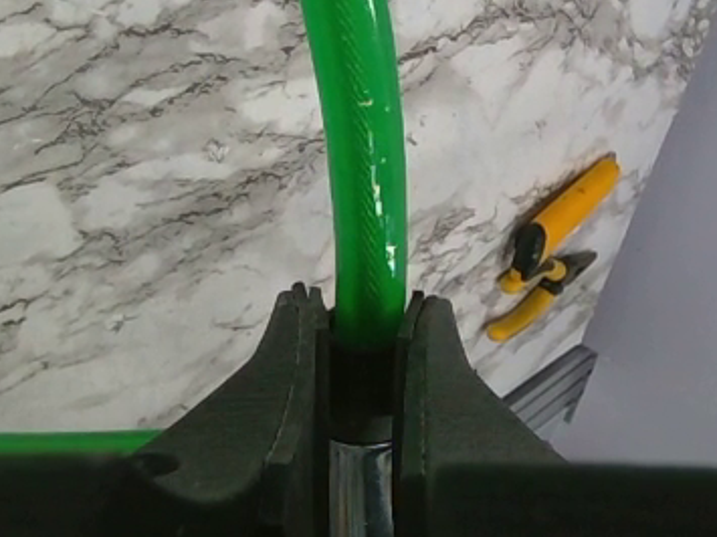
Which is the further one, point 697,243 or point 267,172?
point 697,243

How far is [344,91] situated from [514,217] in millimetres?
396

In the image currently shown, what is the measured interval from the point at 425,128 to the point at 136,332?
0.160 meters

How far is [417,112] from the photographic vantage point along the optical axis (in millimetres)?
354

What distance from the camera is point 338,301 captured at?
0.421 feet

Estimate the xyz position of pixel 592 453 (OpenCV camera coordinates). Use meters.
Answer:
(0.245, 0.193, 0.827)

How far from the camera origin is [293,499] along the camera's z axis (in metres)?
0.062

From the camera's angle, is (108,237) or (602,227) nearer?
(108,237)

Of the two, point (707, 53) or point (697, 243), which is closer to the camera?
point (707, 53)

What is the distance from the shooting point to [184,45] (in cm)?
24.2

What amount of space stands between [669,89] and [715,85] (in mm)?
70

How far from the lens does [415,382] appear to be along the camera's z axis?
0.319ft

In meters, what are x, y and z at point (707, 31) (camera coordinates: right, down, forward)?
(0.284, -0.193, 0.613)

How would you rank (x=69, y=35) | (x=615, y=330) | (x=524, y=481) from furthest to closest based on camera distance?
(x=615, y=330) > (x=69, y=35) > (x=524, y=481)

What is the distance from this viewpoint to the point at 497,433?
0.268 ft

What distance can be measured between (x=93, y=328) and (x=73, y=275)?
26 mm

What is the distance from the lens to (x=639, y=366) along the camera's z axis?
0.766 m

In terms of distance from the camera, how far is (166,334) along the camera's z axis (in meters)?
0.305

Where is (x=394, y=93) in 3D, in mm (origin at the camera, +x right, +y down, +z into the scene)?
(5, -26, 117)

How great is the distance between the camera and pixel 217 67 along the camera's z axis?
0.839 ft

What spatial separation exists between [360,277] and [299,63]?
6.88 inches

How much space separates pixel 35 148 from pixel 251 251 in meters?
0.109

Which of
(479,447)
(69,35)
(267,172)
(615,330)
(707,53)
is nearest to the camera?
(479,447)
